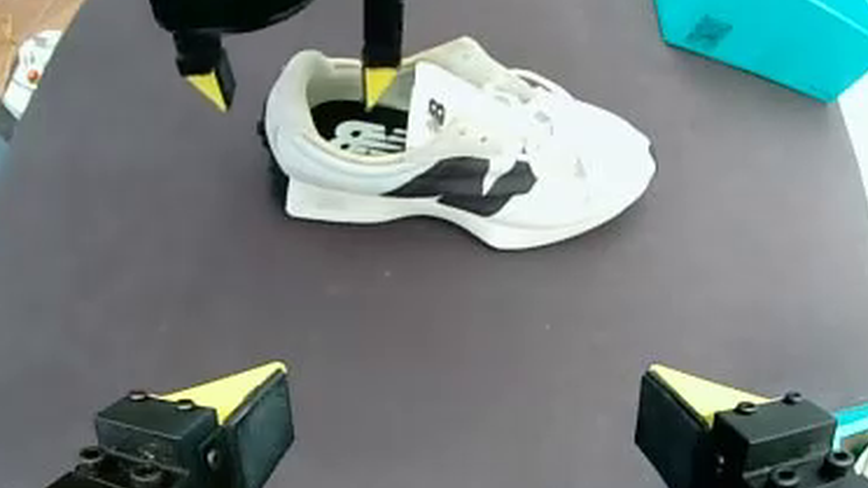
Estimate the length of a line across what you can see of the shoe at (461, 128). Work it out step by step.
Actual size ≈ 12.2 cm
Edges: (448, 219), (474, 44)
Size in pixels = √((474 − 448)² + (219 − 44)²) = 177 px
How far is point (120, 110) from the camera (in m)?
0.343
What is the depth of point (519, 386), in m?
0.330
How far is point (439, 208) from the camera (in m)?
0.344
